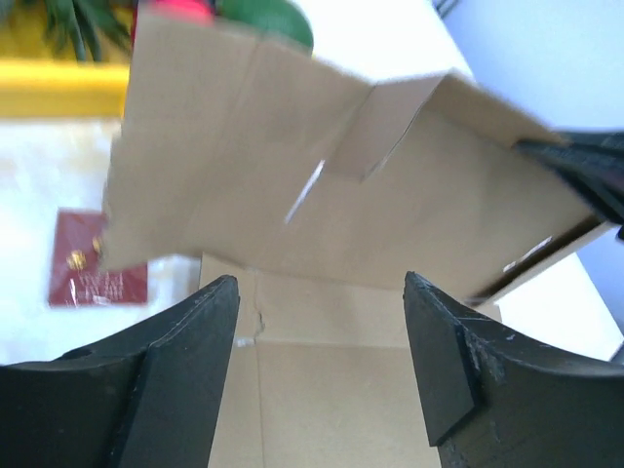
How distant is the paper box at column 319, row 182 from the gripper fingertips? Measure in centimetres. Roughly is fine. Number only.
12
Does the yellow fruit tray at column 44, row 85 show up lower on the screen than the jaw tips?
No.
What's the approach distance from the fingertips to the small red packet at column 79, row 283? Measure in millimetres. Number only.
55
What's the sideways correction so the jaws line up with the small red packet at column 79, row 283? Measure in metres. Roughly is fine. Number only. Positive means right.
-0.16
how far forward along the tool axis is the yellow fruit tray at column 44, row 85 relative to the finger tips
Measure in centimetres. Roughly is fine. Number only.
14
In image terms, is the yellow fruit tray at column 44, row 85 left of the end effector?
Yes.
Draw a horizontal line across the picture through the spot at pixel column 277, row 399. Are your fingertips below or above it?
Above.
